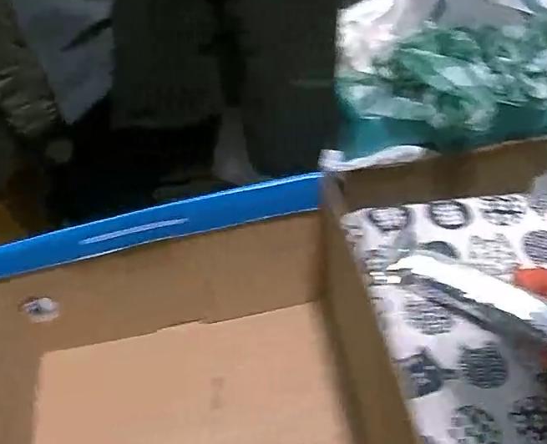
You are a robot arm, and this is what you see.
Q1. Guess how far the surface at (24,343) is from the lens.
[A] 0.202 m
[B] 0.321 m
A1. B

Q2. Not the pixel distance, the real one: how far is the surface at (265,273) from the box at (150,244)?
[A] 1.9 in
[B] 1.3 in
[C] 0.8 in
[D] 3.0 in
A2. D

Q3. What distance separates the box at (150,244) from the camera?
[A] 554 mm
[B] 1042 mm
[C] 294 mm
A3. C

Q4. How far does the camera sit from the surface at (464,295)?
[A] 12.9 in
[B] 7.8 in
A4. A

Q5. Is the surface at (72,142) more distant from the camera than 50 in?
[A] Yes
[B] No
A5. B

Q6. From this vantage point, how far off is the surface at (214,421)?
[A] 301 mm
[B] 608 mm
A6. A

